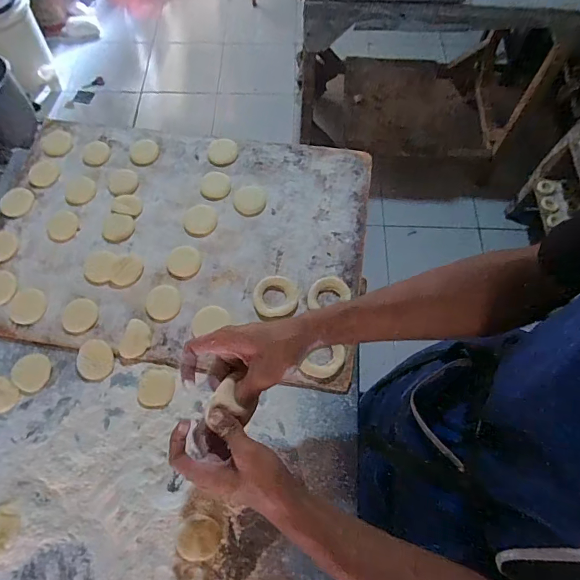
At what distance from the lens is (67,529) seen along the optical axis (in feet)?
1.475

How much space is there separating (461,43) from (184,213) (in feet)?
6.118

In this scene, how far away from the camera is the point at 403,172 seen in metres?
1.782

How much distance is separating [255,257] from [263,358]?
261 mm

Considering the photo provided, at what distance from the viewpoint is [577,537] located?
0.239m

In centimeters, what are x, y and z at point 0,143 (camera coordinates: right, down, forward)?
(-123.3, -62.1, 166.6)

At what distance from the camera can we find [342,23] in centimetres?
128.1

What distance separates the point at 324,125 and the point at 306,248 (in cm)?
121.5

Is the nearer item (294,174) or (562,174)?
(294,174)

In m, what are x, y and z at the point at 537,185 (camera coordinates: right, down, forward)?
(0.911, -0.381, 1.585)

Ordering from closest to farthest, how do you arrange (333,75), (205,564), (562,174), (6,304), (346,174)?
(205,564) < (6,304) < (346,174) < (562,174) < (333,75)

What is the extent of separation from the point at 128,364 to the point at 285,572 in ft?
1.081

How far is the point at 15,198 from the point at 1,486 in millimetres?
458

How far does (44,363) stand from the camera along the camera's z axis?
0.542 meters

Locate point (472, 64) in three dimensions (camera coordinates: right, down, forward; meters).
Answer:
(0.867, -1.076, 2.073)

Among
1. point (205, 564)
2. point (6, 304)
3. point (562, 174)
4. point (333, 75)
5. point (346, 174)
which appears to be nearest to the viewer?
point (205, 564)

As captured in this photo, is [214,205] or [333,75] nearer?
[214,205]

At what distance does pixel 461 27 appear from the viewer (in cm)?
135.4

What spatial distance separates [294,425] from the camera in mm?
514

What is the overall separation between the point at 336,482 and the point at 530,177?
155.9 cm

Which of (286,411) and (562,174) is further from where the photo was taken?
(562,174)

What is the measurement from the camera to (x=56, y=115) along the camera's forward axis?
2034 mm

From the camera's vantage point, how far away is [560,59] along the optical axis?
4.787ft
